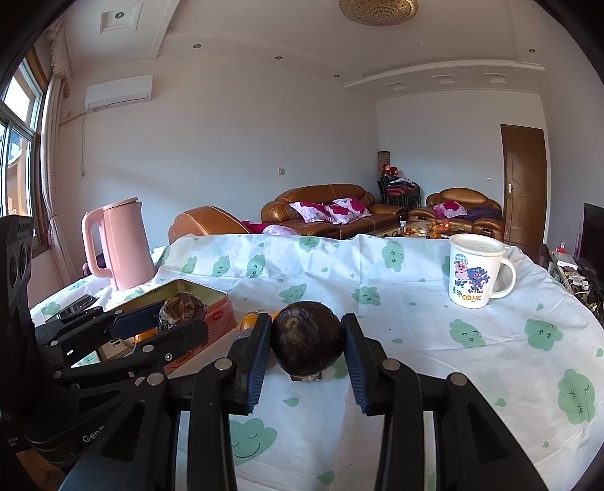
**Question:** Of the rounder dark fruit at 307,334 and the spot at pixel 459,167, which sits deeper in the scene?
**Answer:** The spot at pixel 459,167.

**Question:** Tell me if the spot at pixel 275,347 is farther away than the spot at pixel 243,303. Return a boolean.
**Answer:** False

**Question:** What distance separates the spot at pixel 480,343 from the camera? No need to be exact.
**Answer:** Approx. 0.21 metres.

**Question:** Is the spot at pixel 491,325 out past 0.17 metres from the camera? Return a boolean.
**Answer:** True

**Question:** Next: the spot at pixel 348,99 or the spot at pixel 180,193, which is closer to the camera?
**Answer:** The spot at pixel 180,193.

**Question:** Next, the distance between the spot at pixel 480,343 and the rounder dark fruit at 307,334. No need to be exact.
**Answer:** Approx. 0.25 metres.

